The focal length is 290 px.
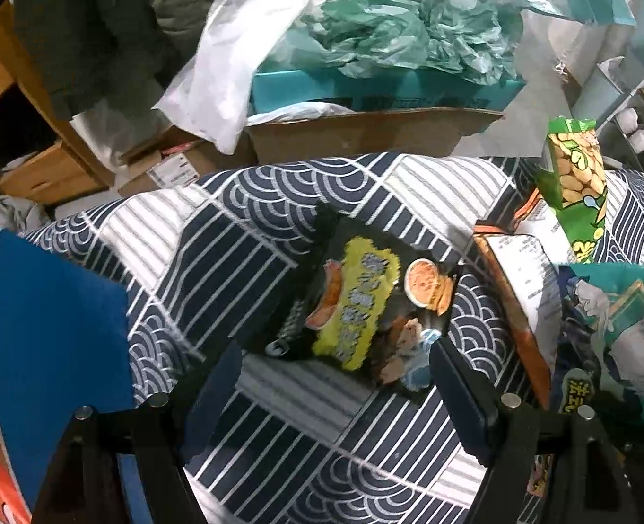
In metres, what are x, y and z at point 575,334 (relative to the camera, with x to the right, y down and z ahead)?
(0.131, 0.038, 0.104)

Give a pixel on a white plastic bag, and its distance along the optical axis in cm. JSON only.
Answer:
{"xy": [240, 48], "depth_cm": 21.0}

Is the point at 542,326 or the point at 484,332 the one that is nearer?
the point at 542,326

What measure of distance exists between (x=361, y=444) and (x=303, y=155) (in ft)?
1.019

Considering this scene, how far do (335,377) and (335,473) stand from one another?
0.059 meters

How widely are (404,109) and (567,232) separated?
0.719 feet

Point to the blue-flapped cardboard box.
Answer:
(52, 331)

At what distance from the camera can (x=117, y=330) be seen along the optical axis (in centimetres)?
14.4

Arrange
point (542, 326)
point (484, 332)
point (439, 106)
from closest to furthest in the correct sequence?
point (542, 326), point (484, 332), point (439, 106)

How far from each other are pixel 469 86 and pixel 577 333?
0.278m

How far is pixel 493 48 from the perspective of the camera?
19.2 centimetres

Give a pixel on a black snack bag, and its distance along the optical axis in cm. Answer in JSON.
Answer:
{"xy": [360, 303], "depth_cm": 13.7}

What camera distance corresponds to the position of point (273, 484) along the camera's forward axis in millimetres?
124

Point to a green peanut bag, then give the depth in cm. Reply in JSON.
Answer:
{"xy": [572, 180], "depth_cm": 12.5}

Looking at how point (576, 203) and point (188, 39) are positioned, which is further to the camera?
point (188, 39)

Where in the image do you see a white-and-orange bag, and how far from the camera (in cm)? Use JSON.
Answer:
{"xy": [519, 266], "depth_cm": 13.4}

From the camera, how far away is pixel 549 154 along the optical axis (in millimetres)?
127

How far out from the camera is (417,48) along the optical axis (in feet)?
0.544

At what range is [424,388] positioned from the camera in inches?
5.67

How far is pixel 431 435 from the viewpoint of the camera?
0.146 m

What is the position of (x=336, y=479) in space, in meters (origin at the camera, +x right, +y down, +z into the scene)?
(0.007, 0.125, 0.132)

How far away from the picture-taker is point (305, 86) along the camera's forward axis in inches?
9.17
